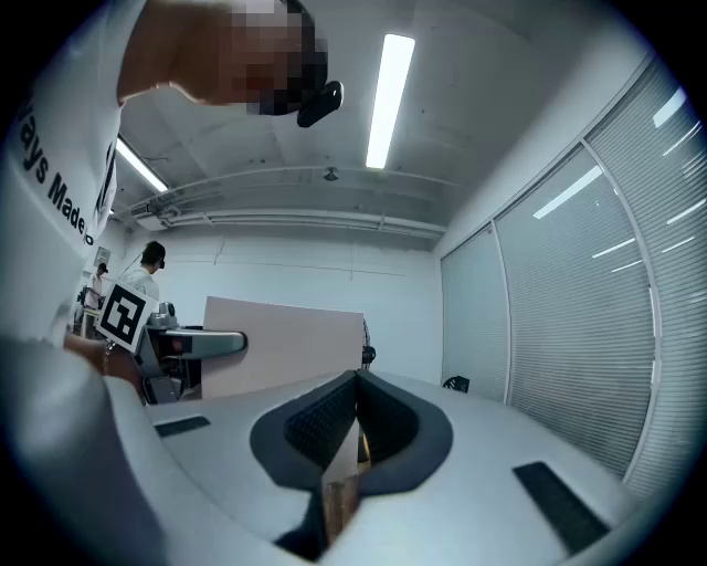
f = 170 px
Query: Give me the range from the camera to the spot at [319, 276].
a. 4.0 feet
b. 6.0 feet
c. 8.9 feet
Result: c
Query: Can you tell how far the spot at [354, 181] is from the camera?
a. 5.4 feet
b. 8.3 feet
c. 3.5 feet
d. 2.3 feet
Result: b
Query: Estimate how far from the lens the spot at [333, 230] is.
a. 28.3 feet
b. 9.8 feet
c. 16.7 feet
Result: b
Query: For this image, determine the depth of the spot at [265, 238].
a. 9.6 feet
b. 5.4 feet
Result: a
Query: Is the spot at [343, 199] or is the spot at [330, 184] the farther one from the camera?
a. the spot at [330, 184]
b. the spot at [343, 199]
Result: b
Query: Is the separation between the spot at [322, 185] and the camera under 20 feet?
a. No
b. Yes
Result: b
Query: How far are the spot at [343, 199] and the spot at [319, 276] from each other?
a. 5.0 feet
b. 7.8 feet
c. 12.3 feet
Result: a
